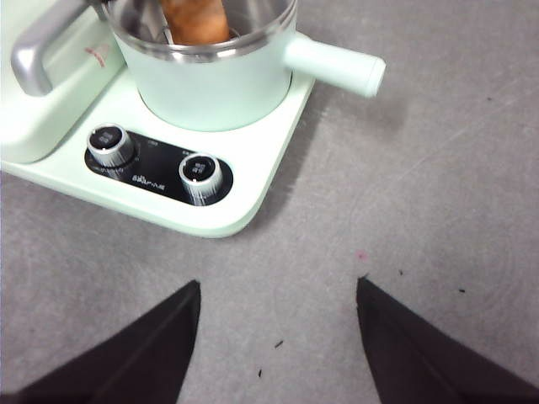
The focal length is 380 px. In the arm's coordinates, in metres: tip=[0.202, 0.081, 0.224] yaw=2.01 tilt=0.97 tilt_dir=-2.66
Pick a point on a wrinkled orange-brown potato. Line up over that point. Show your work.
Wrinkled orange-brown potato: pixel (195, 18)
Spot straight below the gripper: (290, 389)
Offset right in the picture ≈ -0.069 m
Offset up in the picture ≈ 0.250 m
Picture right, in the arm's axes = (cos(yaw), sin(yaw)) = (cos(2.01), sin(2.01)) = (-0.425, 0.905)
Picture up, in the arm's axes = (-sin(yaw), cos(yaw)) = (-0.905, -0.425)
Move = offset right · picture right + offset up · picture up = -0.069 · (-0.425, 0.905) + 0.250 · (-0.905, -0.425) = (-0.197, -0.169) m
Target = tip + move = (0.202, 0.081) + (-0.197, -0.169) = (0.005, -0.088) m
Length of the move = √((-0.197)² + (-0.169)²) = 0.260 m
Lined up before the move (within 0.02 m)? 0.260 ≥ 0.02, so no
